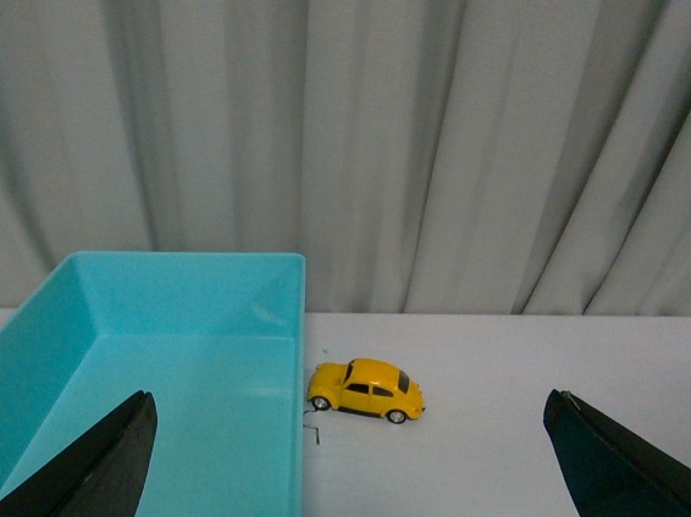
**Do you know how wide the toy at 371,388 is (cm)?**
5.0 centimetres.

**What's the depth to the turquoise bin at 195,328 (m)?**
0.538 metres.

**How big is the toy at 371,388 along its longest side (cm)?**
10.4 centimetres.

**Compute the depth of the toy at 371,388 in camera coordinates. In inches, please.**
17.0 inches.

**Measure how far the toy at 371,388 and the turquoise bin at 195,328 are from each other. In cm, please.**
21.2 centimetres.

